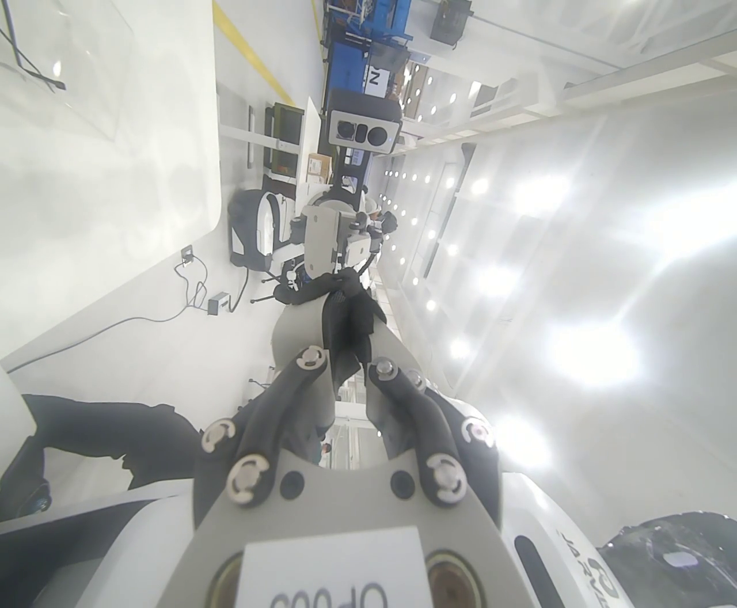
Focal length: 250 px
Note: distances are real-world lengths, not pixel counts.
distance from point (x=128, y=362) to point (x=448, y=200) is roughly 6.41 m
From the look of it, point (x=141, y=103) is 0.28 m from the camera.
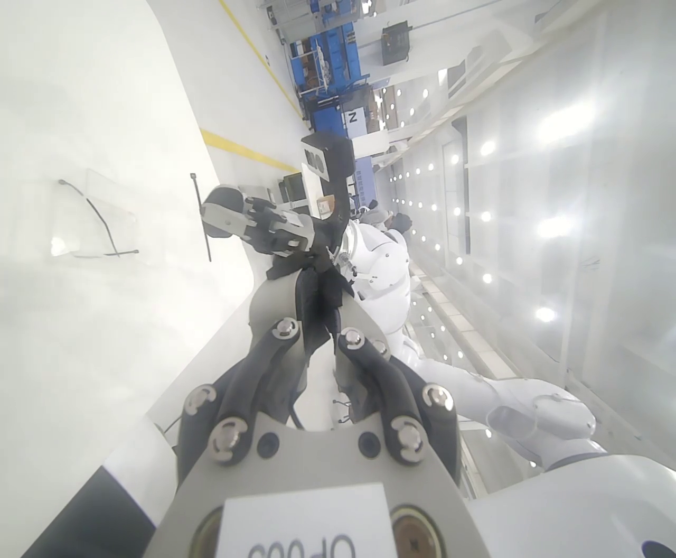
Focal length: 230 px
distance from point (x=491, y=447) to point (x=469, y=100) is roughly 6.68 m
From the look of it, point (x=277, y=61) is 3.83 m from the camera.
